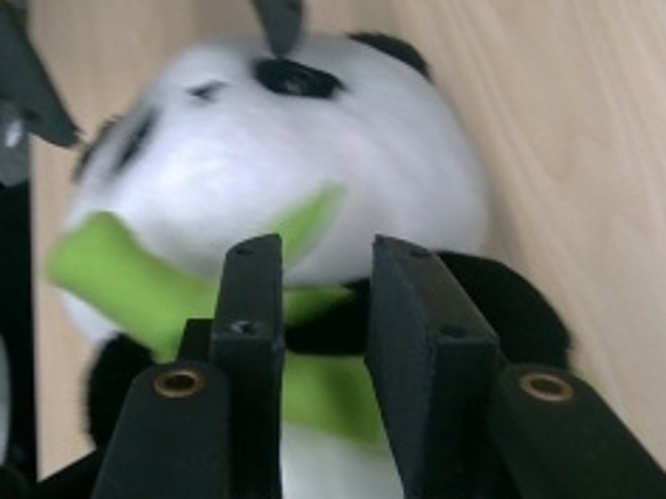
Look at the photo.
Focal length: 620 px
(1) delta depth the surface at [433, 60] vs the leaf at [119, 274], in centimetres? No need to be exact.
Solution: 15 cm
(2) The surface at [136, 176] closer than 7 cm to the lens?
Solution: no
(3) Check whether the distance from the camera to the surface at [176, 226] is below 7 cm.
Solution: no
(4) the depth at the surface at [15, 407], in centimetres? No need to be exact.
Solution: 36 cm
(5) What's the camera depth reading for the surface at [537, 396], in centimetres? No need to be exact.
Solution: 7 cm
